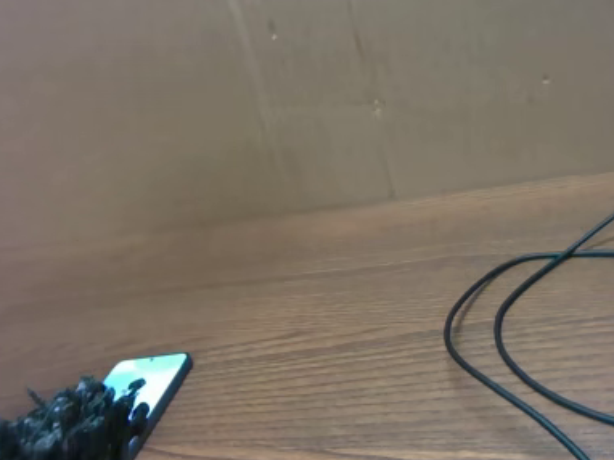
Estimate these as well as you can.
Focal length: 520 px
Tell the distance of the fingers tips to the phone at pixel column 164, row 370. Tell me briefly.
Distance is 389 mm.
